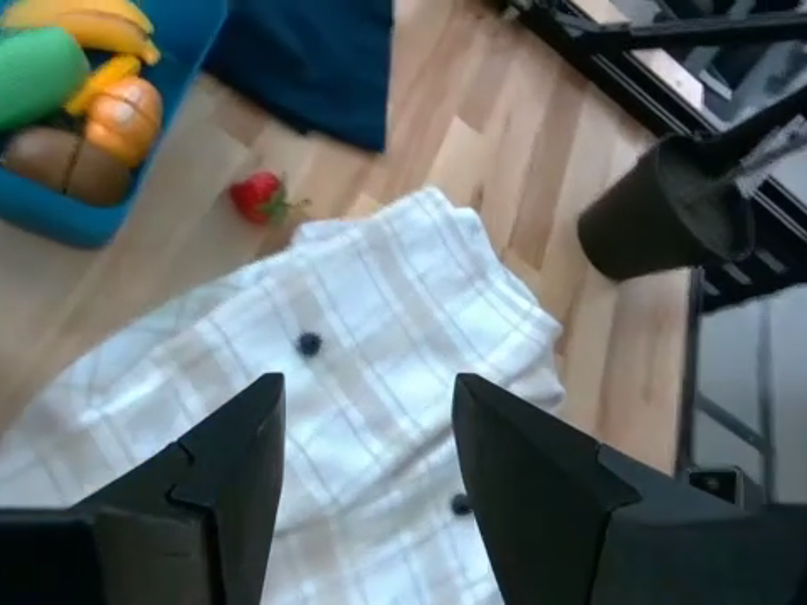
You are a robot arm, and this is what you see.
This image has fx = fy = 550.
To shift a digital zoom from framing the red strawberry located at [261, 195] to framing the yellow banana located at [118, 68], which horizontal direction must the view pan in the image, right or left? left
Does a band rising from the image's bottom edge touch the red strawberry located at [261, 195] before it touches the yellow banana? yes
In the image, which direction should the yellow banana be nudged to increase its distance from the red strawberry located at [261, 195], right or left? left
